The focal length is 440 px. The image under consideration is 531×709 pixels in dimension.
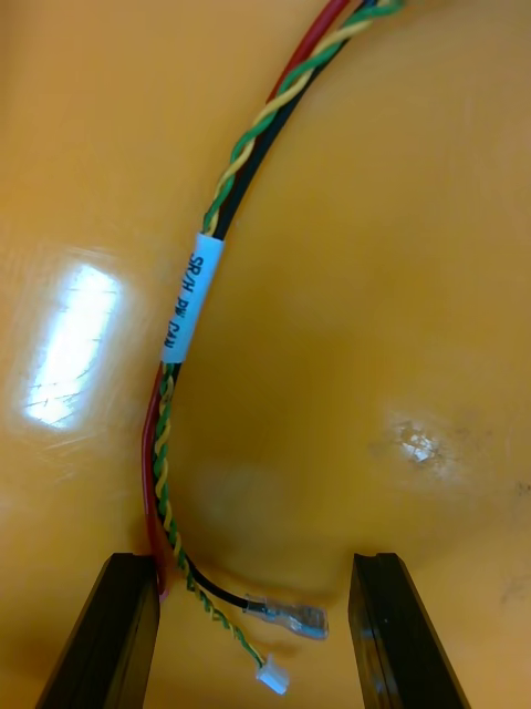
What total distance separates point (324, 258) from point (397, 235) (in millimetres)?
13

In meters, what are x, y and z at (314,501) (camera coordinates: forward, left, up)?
(0.099, -0.013, -0.033)

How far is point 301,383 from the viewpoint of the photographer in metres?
0.086

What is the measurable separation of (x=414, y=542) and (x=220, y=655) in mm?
67

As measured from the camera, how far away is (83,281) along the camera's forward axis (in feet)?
0.255

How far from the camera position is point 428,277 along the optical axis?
3.03 inches

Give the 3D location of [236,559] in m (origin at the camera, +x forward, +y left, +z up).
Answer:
(0.108, 0.005, -0.051)

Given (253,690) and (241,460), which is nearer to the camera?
(241,460)

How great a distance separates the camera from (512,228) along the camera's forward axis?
0.240 ft

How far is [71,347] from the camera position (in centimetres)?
8.3

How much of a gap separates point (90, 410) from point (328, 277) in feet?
0.178

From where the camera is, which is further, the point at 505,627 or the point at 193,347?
the point at 505,627

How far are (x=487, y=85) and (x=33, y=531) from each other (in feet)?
0.417

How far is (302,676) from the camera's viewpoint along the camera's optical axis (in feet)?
0.425

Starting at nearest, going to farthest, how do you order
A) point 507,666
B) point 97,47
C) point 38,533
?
point 97,47 < point 38,533 < point 507,666

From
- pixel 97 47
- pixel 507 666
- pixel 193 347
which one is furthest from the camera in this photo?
pixel 507 666

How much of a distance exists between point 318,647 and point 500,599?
51 mm

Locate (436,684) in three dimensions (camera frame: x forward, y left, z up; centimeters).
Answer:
(7.0, -2.9, -5.4)

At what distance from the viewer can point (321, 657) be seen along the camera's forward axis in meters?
0.125

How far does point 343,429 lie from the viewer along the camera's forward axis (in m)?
0.091

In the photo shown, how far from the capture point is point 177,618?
118 mm

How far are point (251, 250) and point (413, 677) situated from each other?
7.6 centimetres
